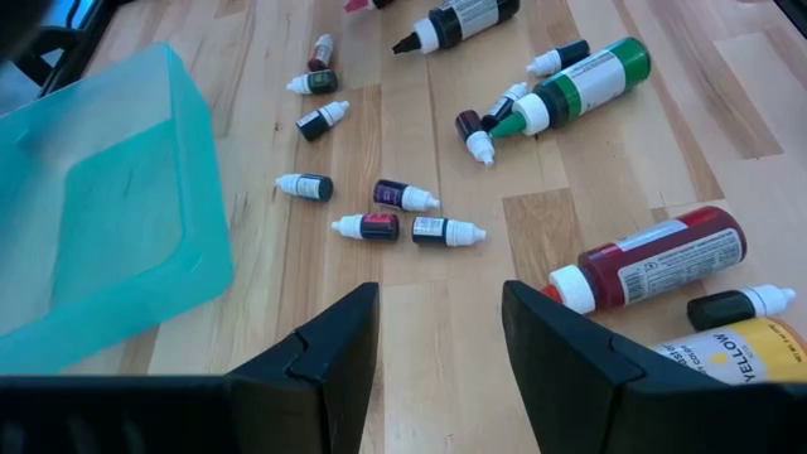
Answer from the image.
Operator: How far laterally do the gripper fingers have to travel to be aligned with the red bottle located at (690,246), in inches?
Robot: Right by 5.4 in
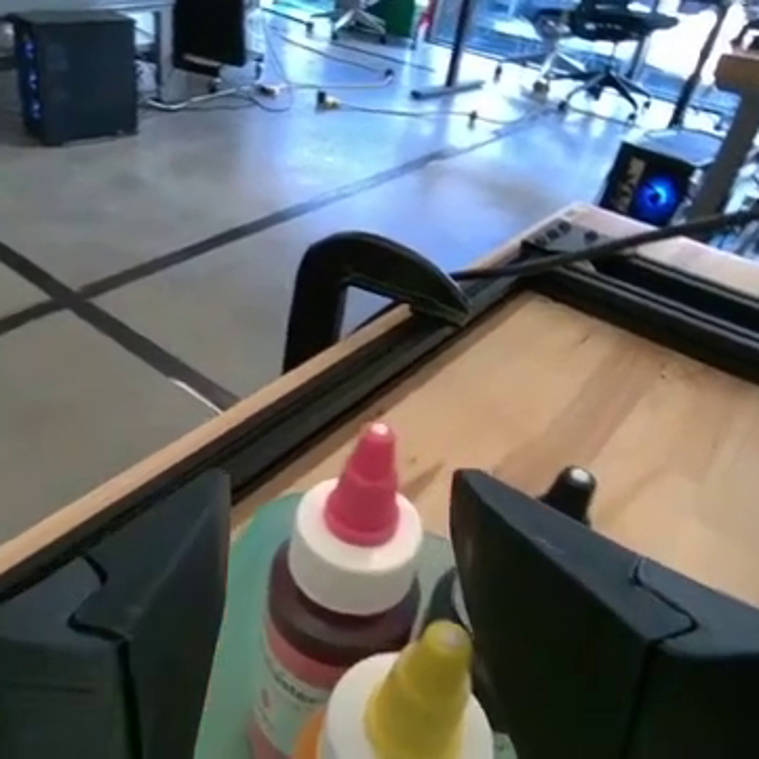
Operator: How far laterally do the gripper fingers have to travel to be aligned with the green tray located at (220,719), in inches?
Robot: Left by 1.1 in
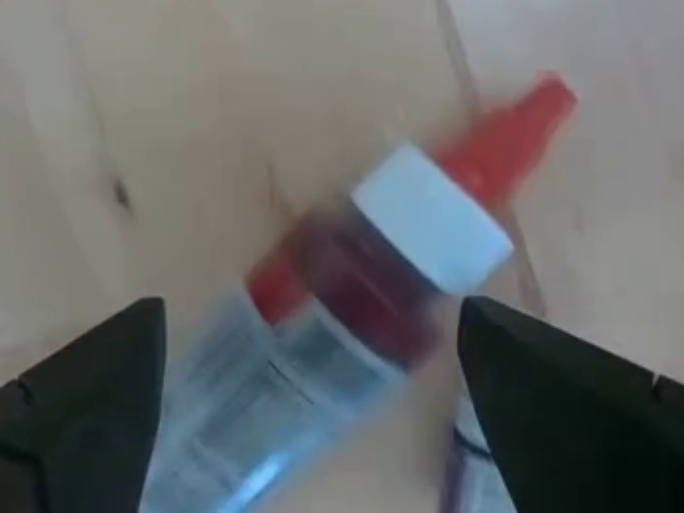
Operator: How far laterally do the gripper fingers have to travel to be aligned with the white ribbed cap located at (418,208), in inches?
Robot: Right by 0.7 in
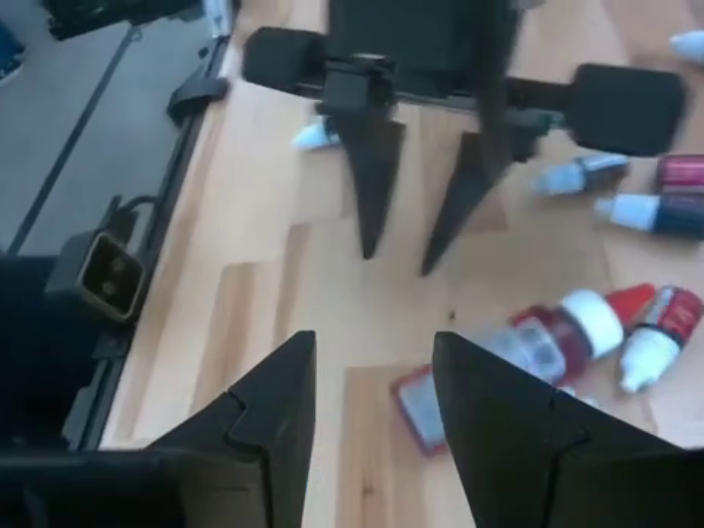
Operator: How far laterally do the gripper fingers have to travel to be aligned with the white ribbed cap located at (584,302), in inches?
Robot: Right by 3.8 in
